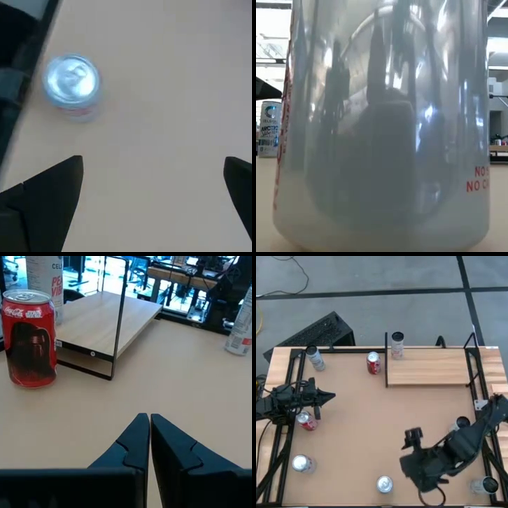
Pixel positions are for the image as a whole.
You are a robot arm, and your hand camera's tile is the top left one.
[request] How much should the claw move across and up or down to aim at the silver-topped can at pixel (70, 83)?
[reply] 7.7 cm to the left and 1.6 cm up.
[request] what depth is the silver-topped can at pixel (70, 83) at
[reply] Its depth is about 23.3 cm.
